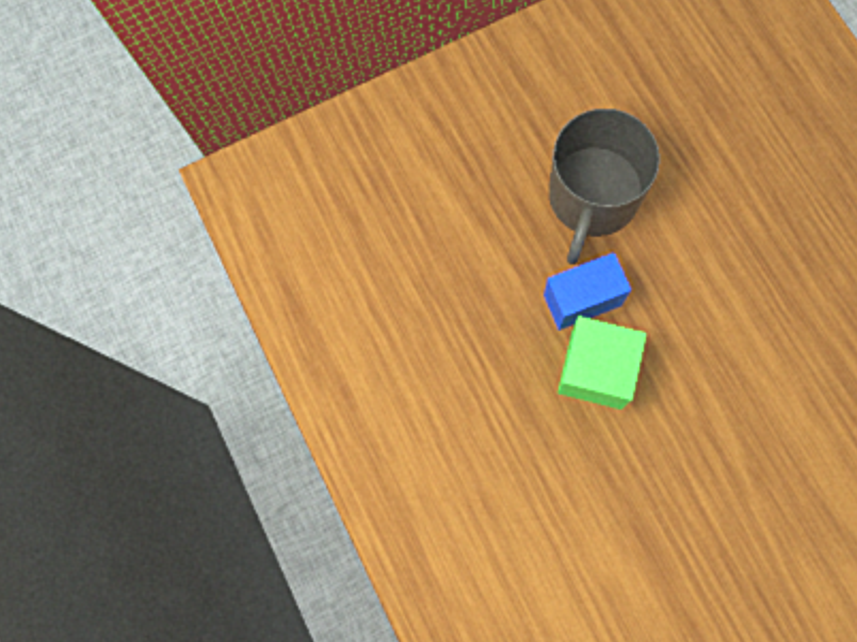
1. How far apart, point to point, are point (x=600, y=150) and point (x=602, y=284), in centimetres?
15.1
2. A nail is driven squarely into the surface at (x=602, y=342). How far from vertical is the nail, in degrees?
0
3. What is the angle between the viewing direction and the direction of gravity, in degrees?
14
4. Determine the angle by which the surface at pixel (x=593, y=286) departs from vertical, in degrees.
90
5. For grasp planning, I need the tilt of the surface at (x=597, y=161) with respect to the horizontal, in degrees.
2
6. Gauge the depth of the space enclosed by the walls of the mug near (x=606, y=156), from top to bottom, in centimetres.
7.5
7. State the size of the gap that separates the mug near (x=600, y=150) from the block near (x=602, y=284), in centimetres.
0.6
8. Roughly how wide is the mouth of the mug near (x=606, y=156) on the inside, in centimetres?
8.7
